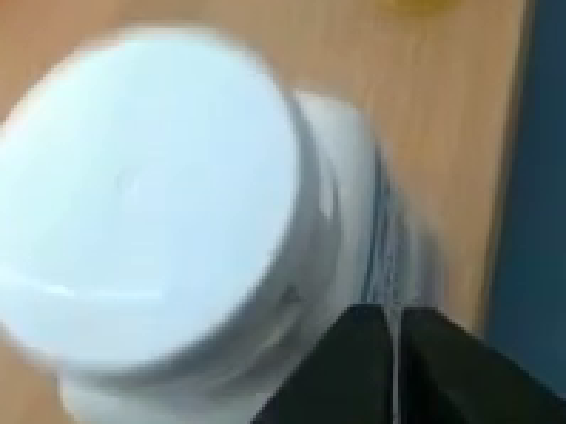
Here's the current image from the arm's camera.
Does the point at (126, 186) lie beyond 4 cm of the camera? yes
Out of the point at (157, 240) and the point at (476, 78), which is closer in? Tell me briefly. The point at (157, 240), by the look of it.
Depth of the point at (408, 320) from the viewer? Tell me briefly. Its depth is about 10.1 cm.
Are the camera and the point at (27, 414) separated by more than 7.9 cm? yes
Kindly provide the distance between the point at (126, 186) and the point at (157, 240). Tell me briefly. About 0.7 cm apart.
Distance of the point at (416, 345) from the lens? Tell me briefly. Looks like 9.2 cm.
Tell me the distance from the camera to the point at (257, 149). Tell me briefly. 9.3 cm.
